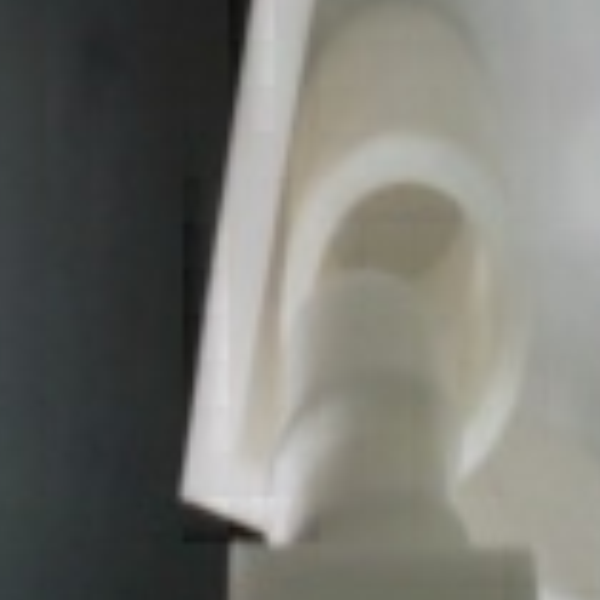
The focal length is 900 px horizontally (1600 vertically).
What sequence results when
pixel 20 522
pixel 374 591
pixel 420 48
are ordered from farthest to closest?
pixel 20 522 > pixel 420 48 > pixel 374 591

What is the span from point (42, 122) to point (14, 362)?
29 mm

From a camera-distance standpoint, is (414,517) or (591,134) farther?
(591,134)

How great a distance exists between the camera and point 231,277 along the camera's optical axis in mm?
117

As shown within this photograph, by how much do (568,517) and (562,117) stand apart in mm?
37

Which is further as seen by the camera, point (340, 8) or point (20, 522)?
point (20, 522)

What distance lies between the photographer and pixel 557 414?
6.06 inches

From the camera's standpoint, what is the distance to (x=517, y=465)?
0.483 feet

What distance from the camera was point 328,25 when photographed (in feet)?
0.437

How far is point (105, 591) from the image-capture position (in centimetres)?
18.0

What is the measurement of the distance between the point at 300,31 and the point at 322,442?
32mm

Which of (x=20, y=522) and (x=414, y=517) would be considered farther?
(x=20, y=522)

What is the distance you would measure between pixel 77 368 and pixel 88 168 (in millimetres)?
24

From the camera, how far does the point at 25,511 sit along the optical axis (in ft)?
0.571

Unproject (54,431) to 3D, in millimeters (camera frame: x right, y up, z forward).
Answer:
(-45, -14, 168)

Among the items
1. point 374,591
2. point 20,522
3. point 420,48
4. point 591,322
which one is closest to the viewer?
point 374,591

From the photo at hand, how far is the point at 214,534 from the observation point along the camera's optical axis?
17.3 centimetres

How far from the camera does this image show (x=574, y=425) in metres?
0.154

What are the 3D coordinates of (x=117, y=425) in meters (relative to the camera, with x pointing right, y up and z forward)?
(-0.033, -0.013, 0.166)

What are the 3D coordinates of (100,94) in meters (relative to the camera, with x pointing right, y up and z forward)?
(-0.032, 0.019, 0.145)

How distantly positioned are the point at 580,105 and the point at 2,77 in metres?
0.090

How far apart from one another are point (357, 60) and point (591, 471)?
0.204 feet

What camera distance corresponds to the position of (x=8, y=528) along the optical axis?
176 mm
